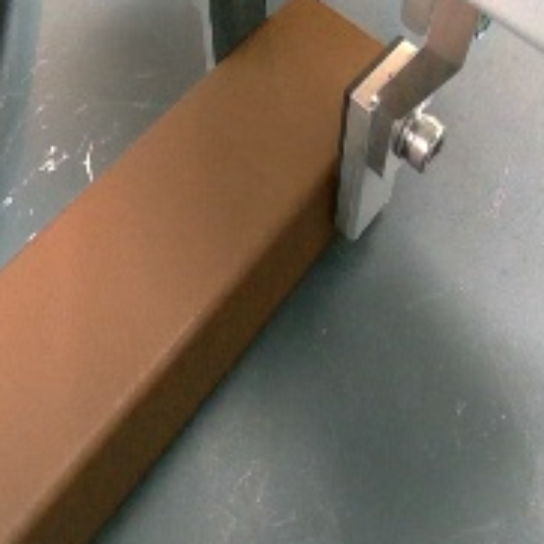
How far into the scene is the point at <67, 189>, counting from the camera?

about 16.2 cm

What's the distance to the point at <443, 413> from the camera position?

about 12.2 cm

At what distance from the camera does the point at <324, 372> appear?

about 12.9 cm

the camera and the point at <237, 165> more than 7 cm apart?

yes

